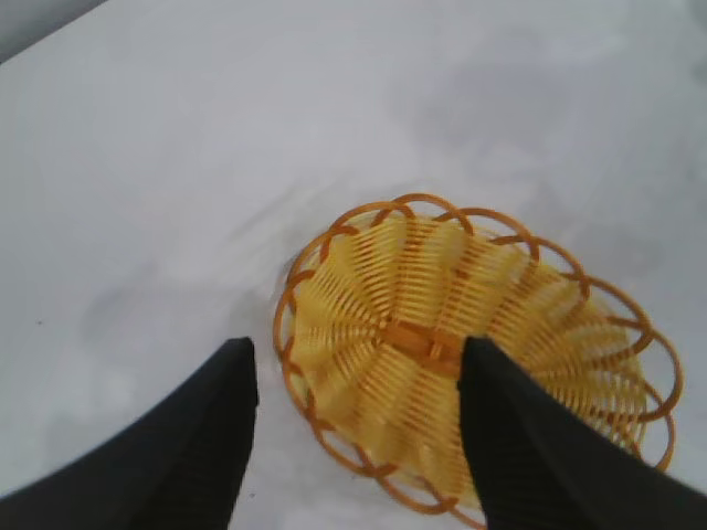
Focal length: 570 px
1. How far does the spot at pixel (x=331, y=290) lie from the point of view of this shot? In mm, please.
~249 millimeters
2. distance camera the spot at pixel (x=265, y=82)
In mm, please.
~290 millimeters
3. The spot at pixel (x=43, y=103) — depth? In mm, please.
~275 millimeters
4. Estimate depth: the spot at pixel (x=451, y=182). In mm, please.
~306 millimeters
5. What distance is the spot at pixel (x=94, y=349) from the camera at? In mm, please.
~271 millimeters
